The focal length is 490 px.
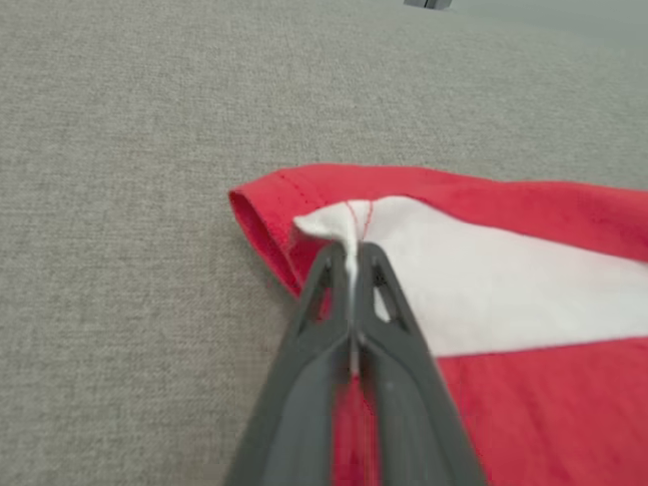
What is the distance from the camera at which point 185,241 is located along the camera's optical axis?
0.15 meters

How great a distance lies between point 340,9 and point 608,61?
6.95 inches

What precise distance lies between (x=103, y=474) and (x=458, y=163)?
14.7cm

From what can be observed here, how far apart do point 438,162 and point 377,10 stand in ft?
0.47

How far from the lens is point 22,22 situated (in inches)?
8.09

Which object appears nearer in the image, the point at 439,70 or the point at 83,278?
the point at 83,278

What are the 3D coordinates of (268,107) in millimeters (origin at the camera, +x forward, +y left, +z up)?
(193, 22, 53)

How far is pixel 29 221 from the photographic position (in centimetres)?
14.4

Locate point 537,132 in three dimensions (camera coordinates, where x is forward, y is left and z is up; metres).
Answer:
(0.213, -0.096, 0.049)

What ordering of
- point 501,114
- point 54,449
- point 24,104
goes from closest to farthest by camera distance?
point 54,449
point 24,104
point 501,114

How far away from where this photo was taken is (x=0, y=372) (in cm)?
12.0

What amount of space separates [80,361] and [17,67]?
0.12 metres

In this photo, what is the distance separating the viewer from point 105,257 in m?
0.14

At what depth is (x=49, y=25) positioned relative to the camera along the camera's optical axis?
0.21m

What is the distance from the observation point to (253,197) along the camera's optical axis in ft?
0.44

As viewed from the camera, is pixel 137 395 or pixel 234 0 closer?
pixel 137 395

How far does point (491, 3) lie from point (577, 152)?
449 mm

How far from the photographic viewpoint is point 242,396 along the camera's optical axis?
0.12m

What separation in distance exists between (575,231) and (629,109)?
0.473 ft

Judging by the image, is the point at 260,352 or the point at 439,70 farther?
the point at 439,70

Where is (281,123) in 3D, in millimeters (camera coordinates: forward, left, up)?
(187, 16, 45)

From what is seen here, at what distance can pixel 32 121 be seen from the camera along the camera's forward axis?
0.549 ft

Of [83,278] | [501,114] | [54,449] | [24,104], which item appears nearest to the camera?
[54,449]
